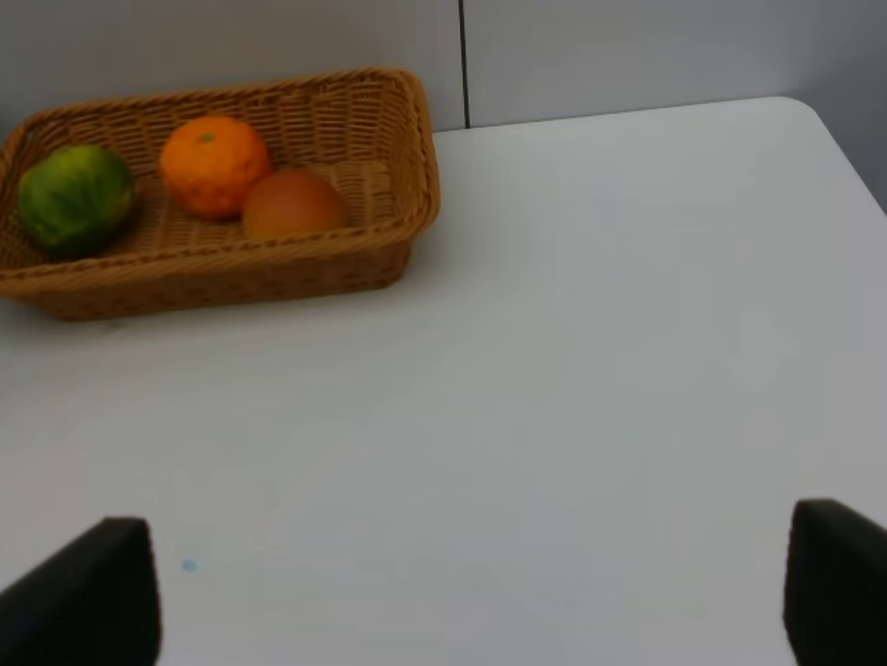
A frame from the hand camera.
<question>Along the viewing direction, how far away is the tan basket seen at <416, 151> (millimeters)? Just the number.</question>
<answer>549</answer>
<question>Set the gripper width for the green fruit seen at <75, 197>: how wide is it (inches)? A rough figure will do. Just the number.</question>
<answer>3</answer>
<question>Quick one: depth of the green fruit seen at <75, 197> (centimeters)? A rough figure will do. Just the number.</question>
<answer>53</answer>
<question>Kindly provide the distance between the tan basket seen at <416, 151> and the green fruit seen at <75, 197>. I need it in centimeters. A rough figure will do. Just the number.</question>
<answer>22</answer>
